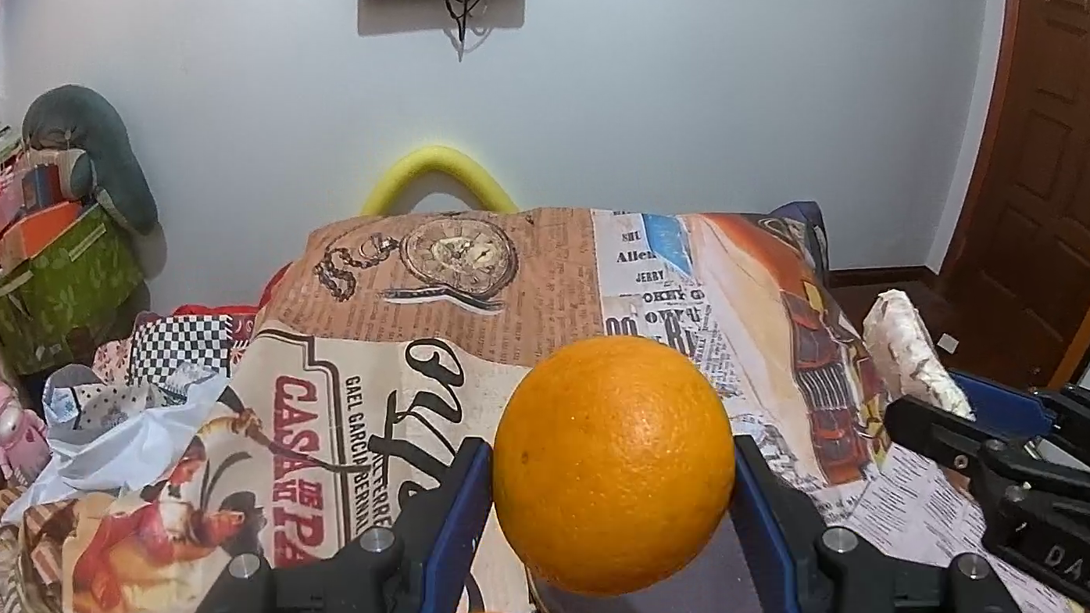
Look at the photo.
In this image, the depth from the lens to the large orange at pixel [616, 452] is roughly 9 cm.
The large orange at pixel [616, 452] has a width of 5 cm.
